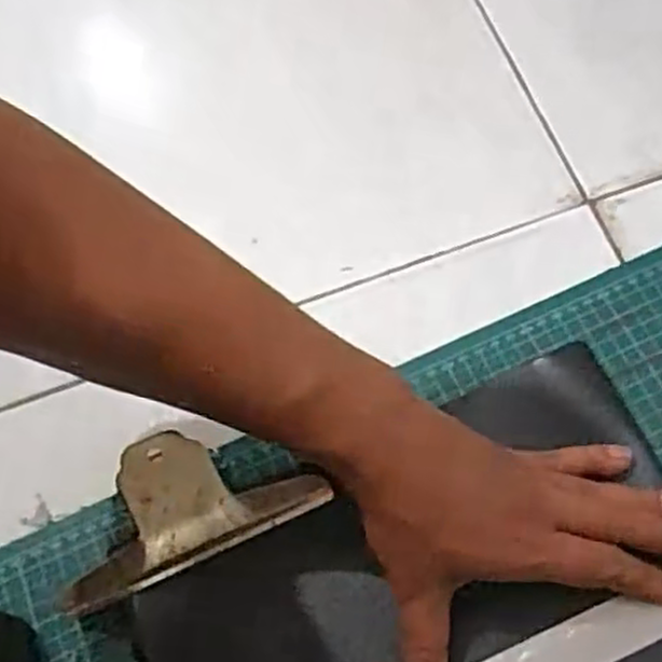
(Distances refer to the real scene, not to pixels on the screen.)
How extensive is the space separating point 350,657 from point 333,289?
215 millimetres

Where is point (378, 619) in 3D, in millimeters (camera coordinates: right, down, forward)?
(24, 142, 387)

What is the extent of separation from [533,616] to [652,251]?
0.225 metres

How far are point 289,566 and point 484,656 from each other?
0.107 m

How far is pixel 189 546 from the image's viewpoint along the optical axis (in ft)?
1.371

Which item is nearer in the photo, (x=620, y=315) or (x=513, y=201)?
(x=620, y=315)

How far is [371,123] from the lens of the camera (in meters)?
0.560

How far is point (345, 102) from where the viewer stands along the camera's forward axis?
22.55 inches

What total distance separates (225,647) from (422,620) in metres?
0.107

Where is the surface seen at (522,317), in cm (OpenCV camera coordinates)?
(11.1, -0.8, 45.6)

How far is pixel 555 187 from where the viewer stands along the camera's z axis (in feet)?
1.628

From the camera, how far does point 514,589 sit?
37.6 centimetres

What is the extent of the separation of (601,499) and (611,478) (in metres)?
0.029

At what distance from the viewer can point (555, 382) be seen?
0.423m

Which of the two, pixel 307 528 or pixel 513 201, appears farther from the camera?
pixel 513 201

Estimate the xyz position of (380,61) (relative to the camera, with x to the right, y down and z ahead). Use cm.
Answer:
(3.6, -18.5, 57.7)

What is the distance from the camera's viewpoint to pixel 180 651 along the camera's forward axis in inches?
15.95

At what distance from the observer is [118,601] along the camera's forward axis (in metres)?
0.419

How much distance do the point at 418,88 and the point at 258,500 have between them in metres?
0.303

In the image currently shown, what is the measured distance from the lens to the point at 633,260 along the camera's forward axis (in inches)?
18.13
